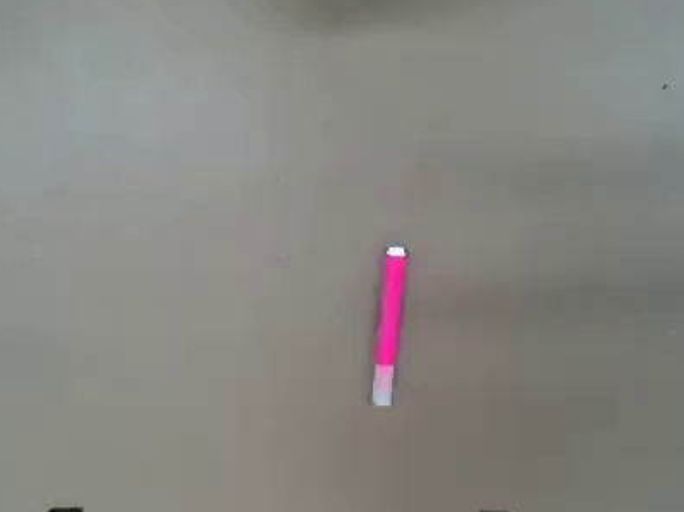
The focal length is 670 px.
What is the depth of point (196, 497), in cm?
59.2
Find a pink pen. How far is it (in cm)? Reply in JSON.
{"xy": [396, 265], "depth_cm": 52.8}
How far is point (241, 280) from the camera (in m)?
0.543
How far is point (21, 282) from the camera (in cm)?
55.1
